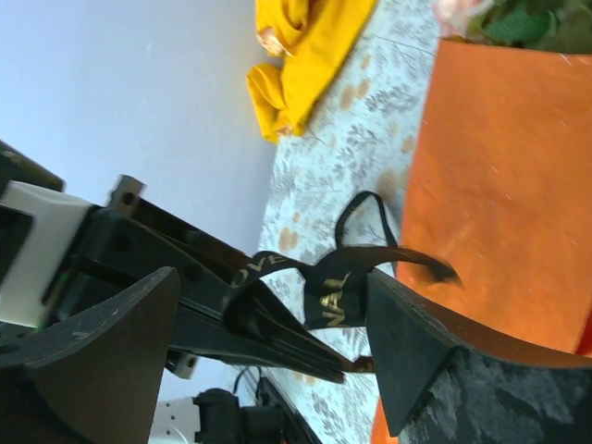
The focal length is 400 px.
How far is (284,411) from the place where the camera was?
1.952 feet

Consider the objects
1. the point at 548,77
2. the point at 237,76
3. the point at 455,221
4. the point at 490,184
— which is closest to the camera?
the point at 548,77

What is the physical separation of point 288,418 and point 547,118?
0.53m

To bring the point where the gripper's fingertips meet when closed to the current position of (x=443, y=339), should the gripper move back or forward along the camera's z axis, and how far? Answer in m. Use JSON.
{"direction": "back", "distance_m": 0.066}

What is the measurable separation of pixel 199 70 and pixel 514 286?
70.1cm

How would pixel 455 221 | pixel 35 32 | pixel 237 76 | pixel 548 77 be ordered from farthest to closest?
pixel 237 76 > pixel 35 32 > pixel 455 221 > pixel 548 77

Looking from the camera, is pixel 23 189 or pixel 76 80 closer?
pixel 23 189

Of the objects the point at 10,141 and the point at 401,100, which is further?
the point at 10,141

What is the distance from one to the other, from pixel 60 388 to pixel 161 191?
2.464 feet

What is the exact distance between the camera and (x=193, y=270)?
0.17 m

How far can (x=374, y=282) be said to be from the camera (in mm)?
134

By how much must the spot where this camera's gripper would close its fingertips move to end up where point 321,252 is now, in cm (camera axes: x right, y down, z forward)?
(4.6, 2.5, 43.7)

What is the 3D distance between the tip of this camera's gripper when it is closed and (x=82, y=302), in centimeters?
7.8

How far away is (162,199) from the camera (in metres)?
0.78

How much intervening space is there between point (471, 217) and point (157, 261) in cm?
21.0

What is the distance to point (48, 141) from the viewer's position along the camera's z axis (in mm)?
677

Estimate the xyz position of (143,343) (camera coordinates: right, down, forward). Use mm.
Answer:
(-43, 34, 109)

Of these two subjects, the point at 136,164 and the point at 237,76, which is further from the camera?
the point at 237,76

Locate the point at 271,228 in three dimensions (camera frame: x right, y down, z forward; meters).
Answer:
(-0.049, 0.012, 0.775)

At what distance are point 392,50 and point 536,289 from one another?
1.209 feet

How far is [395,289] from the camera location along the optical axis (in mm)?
117

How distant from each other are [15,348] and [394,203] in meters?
0.42

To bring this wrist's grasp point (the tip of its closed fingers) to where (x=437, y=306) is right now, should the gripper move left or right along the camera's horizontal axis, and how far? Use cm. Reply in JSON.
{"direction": "right", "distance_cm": 4.7}

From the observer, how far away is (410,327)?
100 millimetres

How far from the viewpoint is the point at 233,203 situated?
0.84 metres

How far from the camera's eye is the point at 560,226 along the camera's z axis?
0.21 metres

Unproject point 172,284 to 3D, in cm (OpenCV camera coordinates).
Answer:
(-4.4, 2.2, 13.9)
